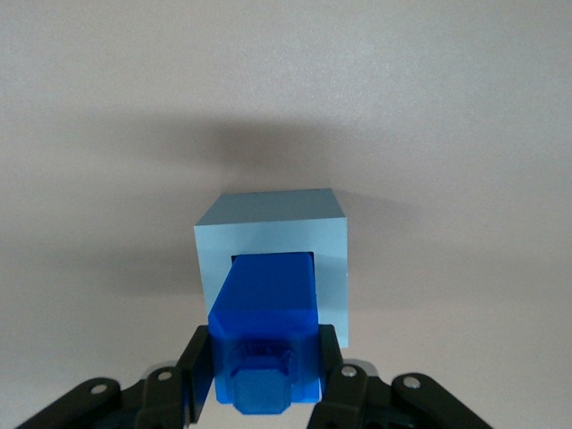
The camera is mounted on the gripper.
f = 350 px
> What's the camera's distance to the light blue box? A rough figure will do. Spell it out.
Two hundred four millimetres
